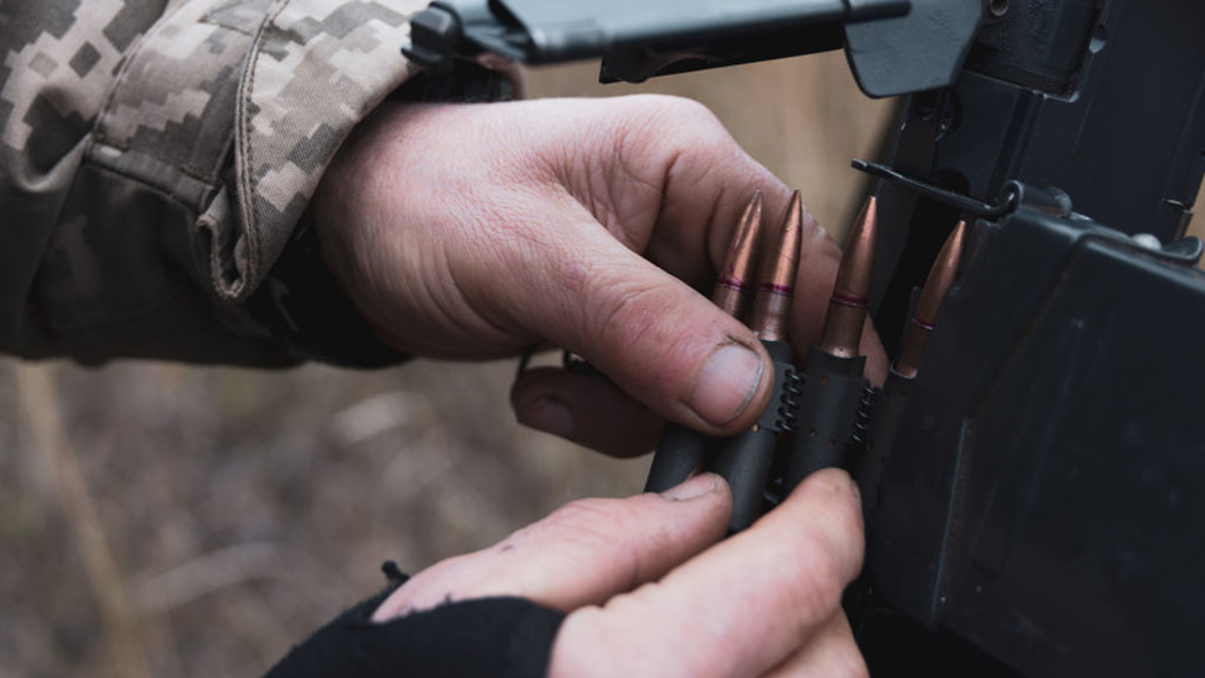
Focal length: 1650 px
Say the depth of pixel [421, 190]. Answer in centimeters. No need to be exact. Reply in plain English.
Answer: Pixel [421, 190] is at a depth of 34 centimetres.
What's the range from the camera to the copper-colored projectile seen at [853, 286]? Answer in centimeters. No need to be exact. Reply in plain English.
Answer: The estimated depth of the copper-colored projectile seen at [853, 286] from the camera is 30 centimetres.
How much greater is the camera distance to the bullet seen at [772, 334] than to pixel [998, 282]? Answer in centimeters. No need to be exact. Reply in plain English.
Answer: Seen from the camera, the bullet seen at [772, 334] lies further off than pixel [998, 282] by about 4 centimetres.
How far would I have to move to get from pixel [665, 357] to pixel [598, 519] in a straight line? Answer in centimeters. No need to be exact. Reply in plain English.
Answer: The 3D distance between pixel [665, 357] and pixel [598, 519] comes to 4 centimetres.
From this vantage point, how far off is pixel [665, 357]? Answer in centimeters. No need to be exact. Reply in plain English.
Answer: The range from the camera to pixel [665, 357] is 30 centimetres.
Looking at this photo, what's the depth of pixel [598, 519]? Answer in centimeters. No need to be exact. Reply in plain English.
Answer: Pixel [598, 519] sits 27 centimetres from the camera.
